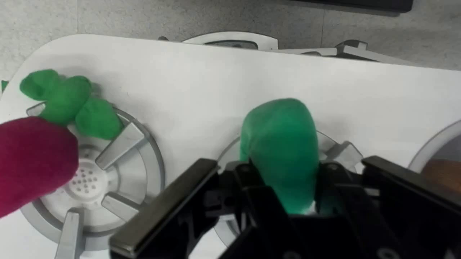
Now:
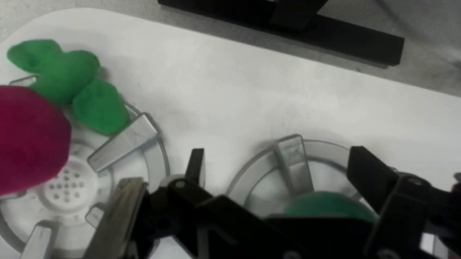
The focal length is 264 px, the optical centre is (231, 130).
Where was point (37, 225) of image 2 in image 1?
[68, 211]
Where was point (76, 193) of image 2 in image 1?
[93, 186]
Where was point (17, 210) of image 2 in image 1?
[53, 201]
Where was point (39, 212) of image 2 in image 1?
[69, 201]
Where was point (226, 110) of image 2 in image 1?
[202, 106]
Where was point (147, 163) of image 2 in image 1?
[142, 158]
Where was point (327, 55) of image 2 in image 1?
[332, 12]
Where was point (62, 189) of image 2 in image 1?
[81, 184]
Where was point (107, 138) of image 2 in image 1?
[109, 141]
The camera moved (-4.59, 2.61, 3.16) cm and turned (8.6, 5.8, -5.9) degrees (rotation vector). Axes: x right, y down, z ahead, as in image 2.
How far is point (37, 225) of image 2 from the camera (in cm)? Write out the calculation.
In image 1: (68, 211)
Lens distortion: small
Corrected for the turn = (68, 211) rotated by (-8.6, -5.8, 5.9) degrees = (6, 243)
Parallax in x = 6 - 37 = -31 px
Pixels from centre = 6 - 231 = -225 px
Depth = (focal length * move right - pixels from centre * move ahead) / parallax = (264 * (-4.59) - (-225) * 3.16) / (-31) = (-1211.76 - (-711)) / (-31) = -500.76 / (-31) = 16.2 cm
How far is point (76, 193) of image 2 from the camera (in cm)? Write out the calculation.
In image 1: (93, 186)
Lens distortion: small
Corrected for the turn = (93, 186) rotated by (-8.6, -5.8, 5.9) degrees = (42, 216)
Parallax in x = 42 - 76 = -34 px
Pixels from centre = 42 - 231 = -189 px
Depth = (focal length * move right - pixels from centre * move ahead) / parallax = (264 * (-4.59) - (-189) * 3.16) / (-34) = (-1211.76 - (-597.24)) / (-34) = -614.52 / (-34) = 18.1 cm
